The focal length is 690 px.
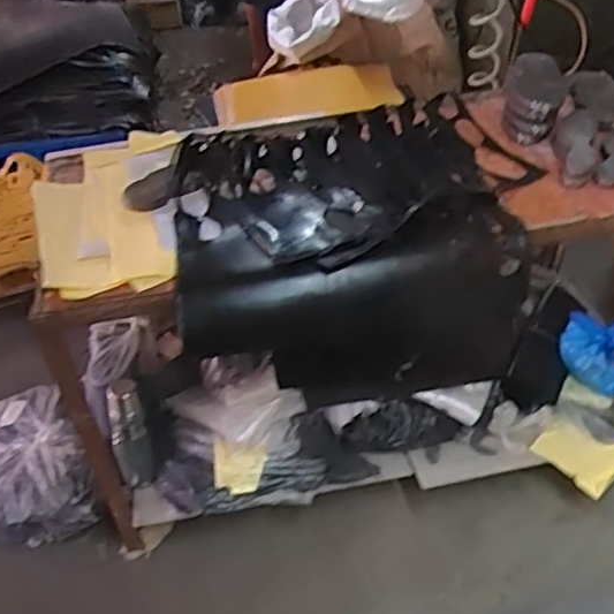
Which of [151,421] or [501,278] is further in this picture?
[151,421]

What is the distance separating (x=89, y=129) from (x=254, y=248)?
1885 mm

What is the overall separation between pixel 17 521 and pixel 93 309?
652mm

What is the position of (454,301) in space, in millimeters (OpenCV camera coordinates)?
(260, -10, 1234)

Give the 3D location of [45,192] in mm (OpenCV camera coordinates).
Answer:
(-527, -230, 1355)

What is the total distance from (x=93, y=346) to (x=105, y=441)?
208 millimetres

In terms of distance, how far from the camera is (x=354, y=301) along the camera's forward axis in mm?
1161

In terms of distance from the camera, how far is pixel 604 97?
1444 millimetres

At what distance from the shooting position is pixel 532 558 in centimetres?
147.2

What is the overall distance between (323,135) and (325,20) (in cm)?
138.7

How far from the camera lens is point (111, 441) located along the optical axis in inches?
54.99

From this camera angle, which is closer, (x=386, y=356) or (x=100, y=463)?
(x=386, y=356)

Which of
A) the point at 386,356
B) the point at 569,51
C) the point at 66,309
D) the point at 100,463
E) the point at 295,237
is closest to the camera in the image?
the point at 66,309

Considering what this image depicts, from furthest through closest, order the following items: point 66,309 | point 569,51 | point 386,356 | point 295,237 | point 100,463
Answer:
point 569,51 → point 100,463 → point 386,356 → point 295,237 → point 66,309

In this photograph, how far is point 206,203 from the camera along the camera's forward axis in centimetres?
124.6

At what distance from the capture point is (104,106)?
2.71 metres

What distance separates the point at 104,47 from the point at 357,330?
78.24 inches

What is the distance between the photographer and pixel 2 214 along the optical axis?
93.29 inches

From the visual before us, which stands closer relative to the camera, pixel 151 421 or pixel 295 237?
pixel 295 237

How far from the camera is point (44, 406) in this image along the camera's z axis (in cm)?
158.2

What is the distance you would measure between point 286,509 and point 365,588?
22.7 cm

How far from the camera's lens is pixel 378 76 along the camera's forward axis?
268.8 centimetres

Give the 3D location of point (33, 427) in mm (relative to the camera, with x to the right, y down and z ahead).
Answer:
(-616, 273, 1512)
